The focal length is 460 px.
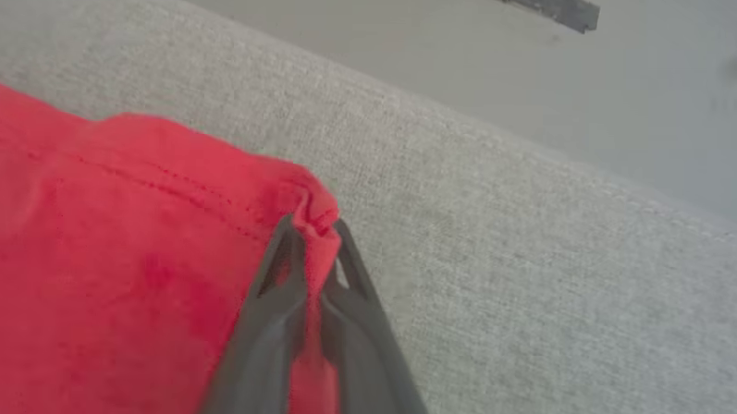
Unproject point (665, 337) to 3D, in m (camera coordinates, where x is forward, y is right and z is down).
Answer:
(0.165, 0.095, 0.042)

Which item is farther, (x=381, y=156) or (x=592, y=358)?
(x=592, y=358)

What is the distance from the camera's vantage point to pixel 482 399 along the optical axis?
14.8 cm

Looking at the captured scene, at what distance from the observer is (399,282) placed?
0.454 ft

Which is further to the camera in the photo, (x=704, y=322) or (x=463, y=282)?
(x=704, y=322)

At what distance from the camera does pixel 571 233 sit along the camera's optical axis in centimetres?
15.4

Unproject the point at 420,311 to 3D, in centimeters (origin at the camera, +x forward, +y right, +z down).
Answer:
(14.3, 1.5, 3.1)

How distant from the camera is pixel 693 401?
17.1 centimetres

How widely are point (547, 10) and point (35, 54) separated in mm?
708

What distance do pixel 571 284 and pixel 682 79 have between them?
733 mm

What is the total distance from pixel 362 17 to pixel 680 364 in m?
0.55

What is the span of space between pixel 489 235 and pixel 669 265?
0.204 ft

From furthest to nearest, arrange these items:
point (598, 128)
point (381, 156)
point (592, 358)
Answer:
point (598, 128) > point (592, 358) > point (381, 156)

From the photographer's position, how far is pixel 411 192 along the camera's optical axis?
0.457ft

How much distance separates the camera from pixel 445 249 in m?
0.14

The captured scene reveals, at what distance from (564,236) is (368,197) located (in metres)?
0.06

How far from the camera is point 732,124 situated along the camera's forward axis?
74.4cm

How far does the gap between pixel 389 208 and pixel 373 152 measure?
17 millimetres

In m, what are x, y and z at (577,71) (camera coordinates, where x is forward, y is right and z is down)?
(0.682, 0.291, -0.192)

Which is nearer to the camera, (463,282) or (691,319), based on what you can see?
(463,282)

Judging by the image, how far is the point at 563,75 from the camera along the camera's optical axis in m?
0.68

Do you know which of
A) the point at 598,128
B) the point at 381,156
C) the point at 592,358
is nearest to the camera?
the point at 381,156

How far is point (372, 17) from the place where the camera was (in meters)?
0.61
